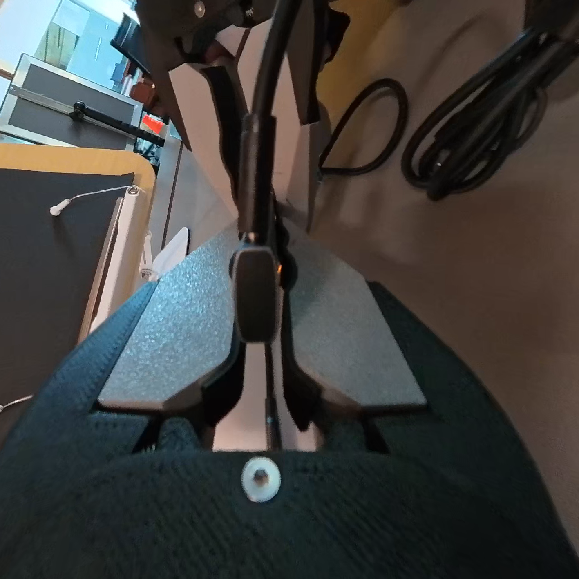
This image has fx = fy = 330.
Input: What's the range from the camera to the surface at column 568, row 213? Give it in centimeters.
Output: 11.6
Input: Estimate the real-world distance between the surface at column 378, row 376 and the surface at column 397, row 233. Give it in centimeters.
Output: 11.3
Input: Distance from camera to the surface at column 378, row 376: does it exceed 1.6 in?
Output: Yes.
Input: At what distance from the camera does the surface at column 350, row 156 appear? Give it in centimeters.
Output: 20.7
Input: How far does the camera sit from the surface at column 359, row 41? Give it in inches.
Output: 8.7
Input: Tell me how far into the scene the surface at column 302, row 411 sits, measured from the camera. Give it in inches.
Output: 3.1
